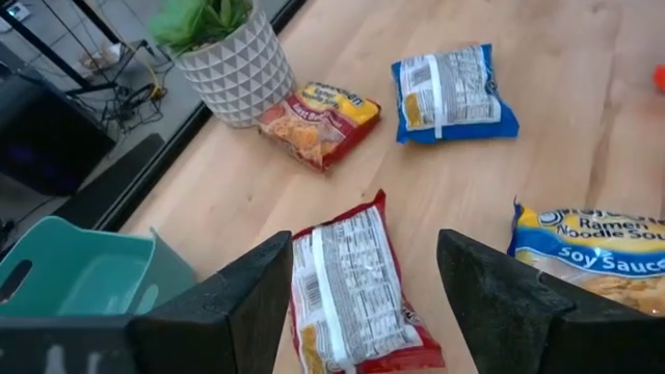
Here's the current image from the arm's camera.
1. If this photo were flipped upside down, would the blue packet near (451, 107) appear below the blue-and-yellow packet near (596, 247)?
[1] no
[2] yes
[2] yes
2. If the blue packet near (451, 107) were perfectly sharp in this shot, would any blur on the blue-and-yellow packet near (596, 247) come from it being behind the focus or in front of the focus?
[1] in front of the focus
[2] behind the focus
[1] in front of the focus
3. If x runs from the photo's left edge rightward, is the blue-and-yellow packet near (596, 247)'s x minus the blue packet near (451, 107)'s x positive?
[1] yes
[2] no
[1] yes
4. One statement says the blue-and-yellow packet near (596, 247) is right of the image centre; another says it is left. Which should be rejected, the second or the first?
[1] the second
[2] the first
[1] the second
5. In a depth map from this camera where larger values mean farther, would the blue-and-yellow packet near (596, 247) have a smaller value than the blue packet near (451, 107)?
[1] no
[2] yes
[2] yes
